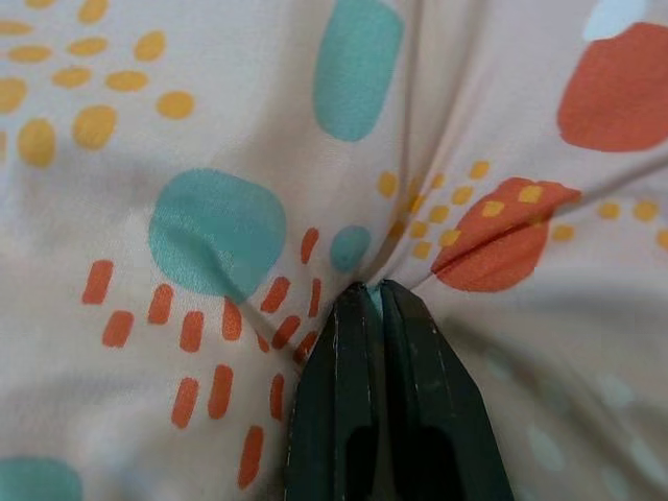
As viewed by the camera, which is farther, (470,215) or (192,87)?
(470,215)

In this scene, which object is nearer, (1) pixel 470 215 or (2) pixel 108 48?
(2) pixel 108 48

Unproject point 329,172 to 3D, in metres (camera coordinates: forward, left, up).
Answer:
(0.081, 0.001, 0.014)

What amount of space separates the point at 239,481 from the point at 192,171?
0.051 metres

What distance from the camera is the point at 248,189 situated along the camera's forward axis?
0.072 m

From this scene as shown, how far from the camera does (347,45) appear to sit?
0.238 feet

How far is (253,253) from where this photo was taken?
0.076m

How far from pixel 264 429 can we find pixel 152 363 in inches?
0.92

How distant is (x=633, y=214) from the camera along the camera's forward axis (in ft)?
0.289

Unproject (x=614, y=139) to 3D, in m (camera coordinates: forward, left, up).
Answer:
(0.086, -0.057, 0.022)

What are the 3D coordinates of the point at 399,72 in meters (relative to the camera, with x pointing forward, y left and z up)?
(0.079, -0.012, 0.033)

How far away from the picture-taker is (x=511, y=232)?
97 mm

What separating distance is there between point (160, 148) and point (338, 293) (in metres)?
0.047

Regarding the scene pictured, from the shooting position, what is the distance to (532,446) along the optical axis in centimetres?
7.9

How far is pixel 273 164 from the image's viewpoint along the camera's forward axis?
7.3 cm

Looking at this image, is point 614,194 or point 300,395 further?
point 614,194

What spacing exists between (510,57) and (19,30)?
0.091 meters

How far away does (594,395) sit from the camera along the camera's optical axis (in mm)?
80

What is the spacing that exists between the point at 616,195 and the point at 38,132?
0.111 m

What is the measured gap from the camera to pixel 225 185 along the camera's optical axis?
70 millimetres

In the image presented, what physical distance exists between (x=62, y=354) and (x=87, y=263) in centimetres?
1.4
